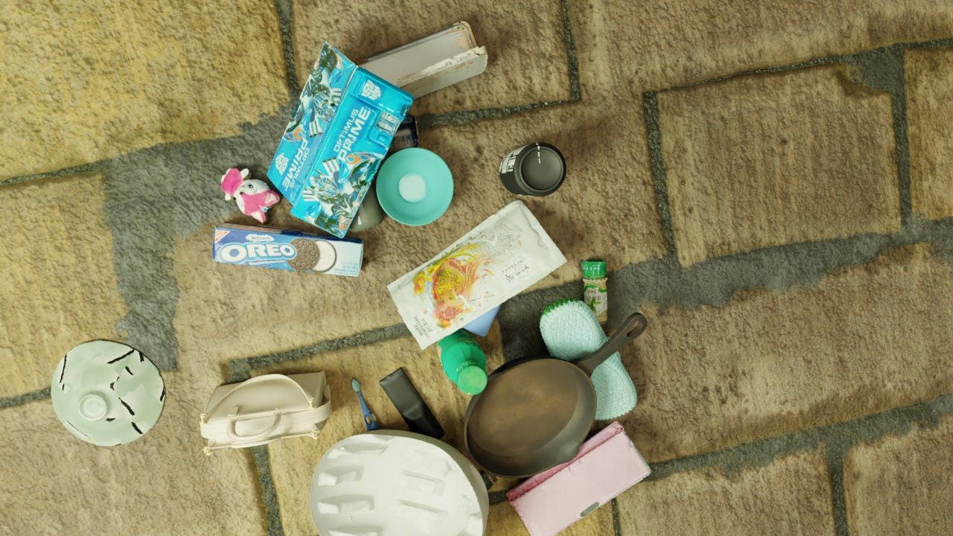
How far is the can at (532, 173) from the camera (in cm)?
107.0
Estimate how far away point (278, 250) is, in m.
1.048
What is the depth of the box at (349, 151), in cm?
100.2
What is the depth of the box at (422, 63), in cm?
106.4
